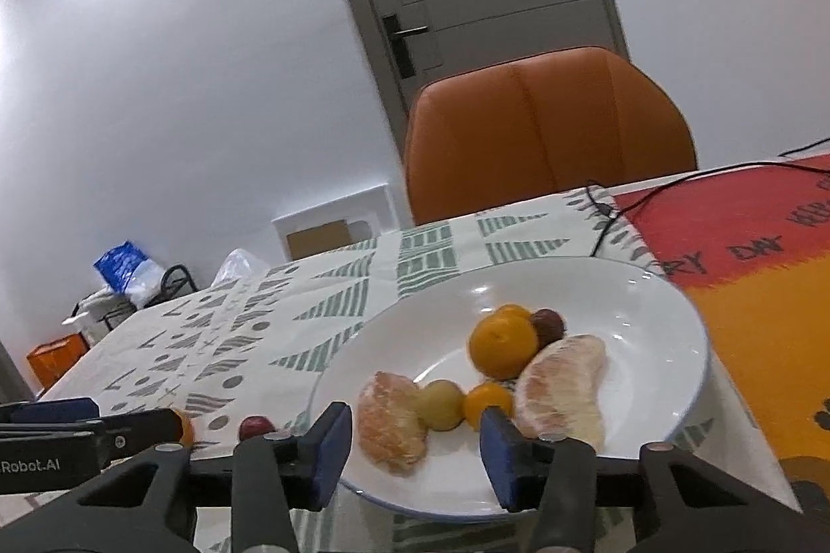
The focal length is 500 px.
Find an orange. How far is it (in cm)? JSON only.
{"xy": [504, 344], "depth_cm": 25.9}
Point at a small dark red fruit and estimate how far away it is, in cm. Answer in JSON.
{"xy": [549, 326], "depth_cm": 27.1}
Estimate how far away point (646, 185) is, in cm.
51.4
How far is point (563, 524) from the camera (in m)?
0.06
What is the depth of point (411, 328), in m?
0.32
